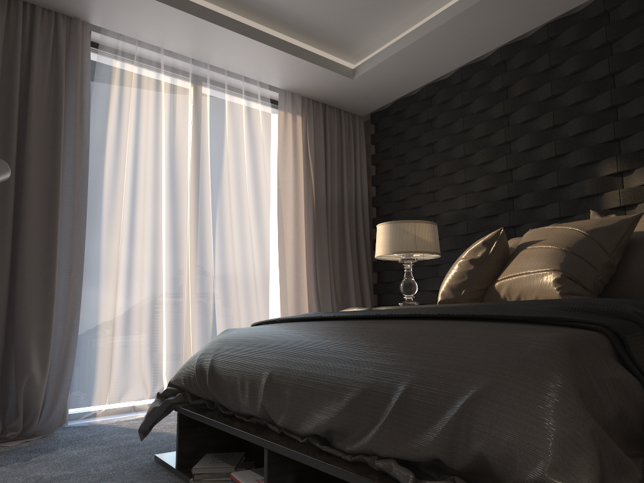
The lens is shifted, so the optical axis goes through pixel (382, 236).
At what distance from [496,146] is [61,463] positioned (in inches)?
124

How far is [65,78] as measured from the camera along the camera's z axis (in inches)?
136

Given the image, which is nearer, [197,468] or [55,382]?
[197,468]

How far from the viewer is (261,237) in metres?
4.37

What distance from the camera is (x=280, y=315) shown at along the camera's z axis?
14.5 ft

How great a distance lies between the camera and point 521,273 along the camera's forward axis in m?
2.36

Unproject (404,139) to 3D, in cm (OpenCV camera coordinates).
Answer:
(19, -84, 483)

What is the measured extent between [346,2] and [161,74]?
1.38m

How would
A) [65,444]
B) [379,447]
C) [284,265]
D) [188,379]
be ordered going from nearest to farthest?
[379,447] → [188,379] → [65,444] → [284,265]

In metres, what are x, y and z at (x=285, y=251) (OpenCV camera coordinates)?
(-0.79, 0.13, 4.48)

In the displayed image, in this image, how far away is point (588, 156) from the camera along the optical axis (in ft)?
10.9

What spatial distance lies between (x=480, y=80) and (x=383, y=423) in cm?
335

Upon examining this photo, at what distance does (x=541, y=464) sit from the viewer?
88 cm

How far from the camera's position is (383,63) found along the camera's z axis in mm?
4187

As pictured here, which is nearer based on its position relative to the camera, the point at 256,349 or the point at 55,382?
the point at 256,349

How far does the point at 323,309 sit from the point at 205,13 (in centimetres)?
238

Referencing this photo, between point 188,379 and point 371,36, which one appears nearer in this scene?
point 188,379

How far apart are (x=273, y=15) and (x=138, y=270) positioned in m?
1.95

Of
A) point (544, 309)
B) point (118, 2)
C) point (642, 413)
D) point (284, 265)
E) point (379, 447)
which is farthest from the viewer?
point (284, 265)

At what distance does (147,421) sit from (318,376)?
1.27 metres

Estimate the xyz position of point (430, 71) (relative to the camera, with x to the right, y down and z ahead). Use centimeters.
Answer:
(38, -129, 434)

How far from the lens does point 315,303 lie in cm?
448

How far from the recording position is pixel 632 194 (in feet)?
10.2
